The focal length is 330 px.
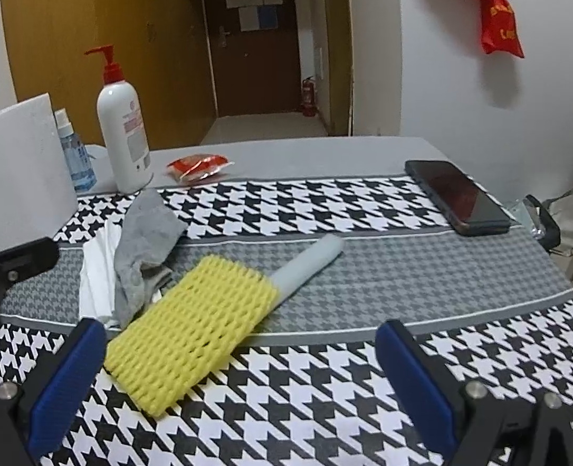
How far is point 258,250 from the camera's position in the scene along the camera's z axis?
281mm

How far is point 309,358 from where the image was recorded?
0.189m

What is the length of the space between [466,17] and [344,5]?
1.528m

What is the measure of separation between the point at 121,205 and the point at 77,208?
0.217ft

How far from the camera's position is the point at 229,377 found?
17.7 cm

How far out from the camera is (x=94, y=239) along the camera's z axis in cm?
28.1

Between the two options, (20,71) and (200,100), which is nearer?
(20,71)

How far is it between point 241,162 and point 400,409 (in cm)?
37.7

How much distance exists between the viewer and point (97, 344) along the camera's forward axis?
0.092 meters

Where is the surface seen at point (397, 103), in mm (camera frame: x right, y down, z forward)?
(484, -538, 1236)

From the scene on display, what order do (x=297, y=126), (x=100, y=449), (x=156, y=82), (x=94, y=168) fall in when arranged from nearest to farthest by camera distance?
(x=100, y=449) < (x=94, y=168) < (x=156, y=82) < (x=297, y=126)

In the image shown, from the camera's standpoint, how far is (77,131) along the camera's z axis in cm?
128.6

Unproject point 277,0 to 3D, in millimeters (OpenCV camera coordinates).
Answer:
(-1, -2608, 2961)

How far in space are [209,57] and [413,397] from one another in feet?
12.828

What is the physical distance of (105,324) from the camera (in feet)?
0.674

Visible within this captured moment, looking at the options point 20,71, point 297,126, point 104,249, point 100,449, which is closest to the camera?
point 100,449

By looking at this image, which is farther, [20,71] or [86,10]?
[20,71]

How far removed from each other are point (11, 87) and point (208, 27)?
264.1 cm

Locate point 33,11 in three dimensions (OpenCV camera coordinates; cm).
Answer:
(-114.9, -107.0, 89.8)

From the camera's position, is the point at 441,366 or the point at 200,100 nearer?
the point at 441,366

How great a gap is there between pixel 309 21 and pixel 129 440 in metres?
3.916

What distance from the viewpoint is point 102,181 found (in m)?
0.434

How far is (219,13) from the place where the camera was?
3.008 meters
